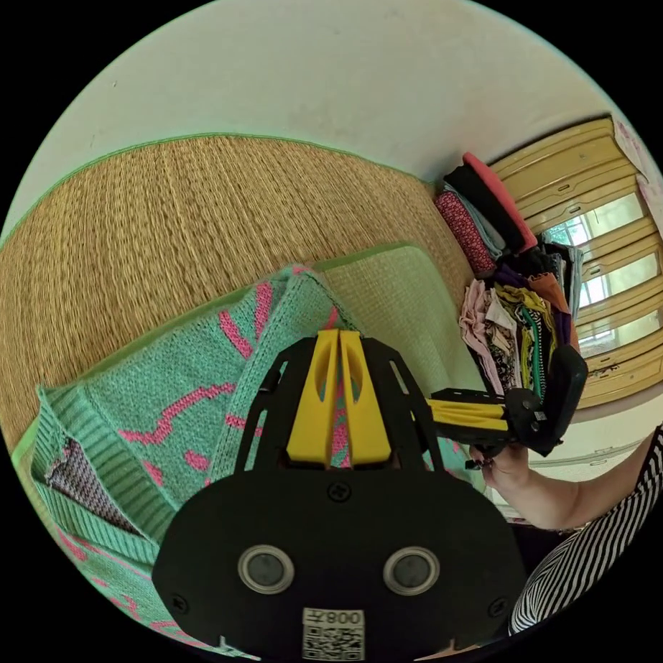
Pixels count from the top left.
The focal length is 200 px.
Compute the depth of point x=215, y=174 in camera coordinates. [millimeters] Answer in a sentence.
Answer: I'd estimate 195 mm.
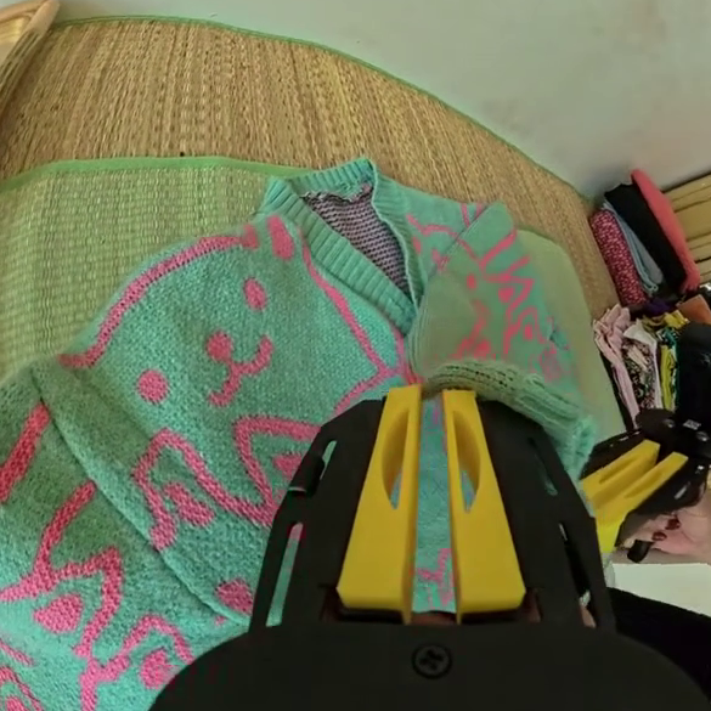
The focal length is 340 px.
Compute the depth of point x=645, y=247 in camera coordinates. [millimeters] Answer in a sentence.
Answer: I'd estimate 878 mm.
